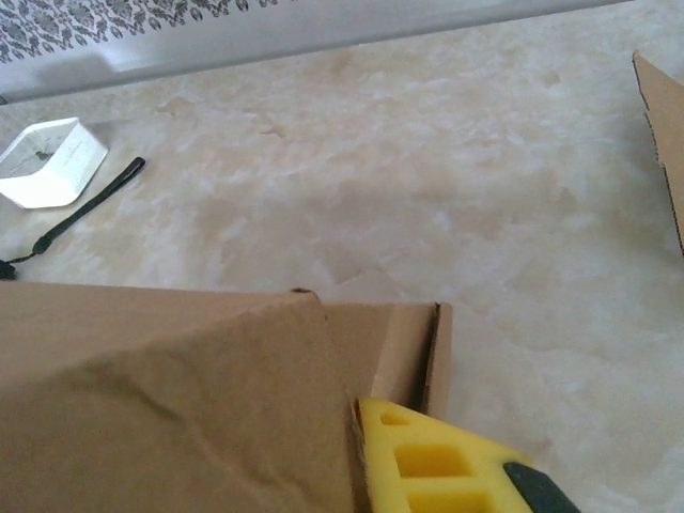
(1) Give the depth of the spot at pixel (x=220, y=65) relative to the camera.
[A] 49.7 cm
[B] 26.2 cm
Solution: [A] 49.7 cm
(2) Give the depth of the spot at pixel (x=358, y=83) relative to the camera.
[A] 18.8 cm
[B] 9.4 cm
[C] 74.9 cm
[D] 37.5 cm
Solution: [D] 37.5 cm
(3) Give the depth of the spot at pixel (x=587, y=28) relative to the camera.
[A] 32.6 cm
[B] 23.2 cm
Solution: [A] 32.6 cm
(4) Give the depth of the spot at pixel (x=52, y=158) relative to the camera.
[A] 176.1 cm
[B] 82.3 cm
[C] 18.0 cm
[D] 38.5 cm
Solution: [D] 38.5 cm
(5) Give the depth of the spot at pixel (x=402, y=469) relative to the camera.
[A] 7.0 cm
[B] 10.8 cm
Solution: [A] 7.0 cm
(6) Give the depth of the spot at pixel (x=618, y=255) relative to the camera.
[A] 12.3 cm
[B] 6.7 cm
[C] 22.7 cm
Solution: [C] 22.7 cm
